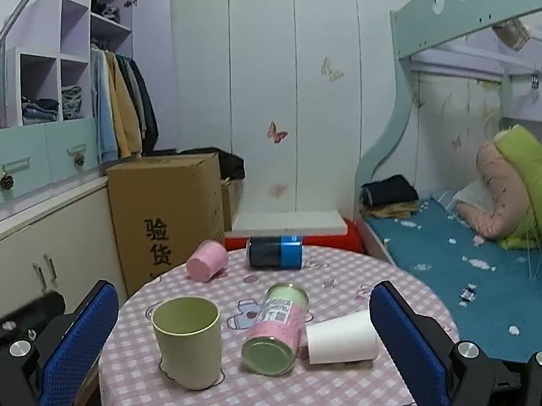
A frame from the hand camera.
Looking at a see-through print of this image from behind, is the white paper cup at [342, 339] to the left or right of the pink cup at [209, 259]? left
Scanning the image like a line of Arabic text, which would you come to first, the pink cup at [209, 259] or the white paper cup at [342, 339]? the white paper cup
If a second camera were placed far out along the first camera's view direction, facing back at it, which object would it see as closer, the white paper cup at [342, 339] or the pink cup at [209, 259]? the pink cup
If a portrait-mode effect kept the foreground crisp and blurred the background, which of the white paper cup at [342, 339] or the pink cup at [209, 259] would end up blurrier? the pink cup
